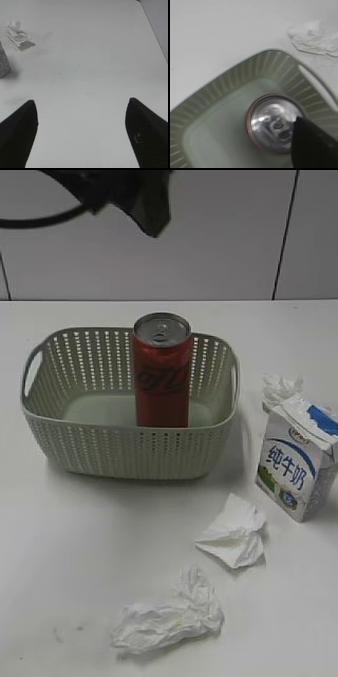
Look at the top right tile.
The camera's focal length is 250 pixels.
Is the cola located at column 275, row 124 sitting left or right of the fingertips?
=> Right, judging by the image.
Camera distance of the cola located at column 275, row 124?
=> Around 28.3 cm.
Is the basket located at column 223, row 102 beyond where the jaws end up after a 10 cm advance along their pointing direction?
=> yep
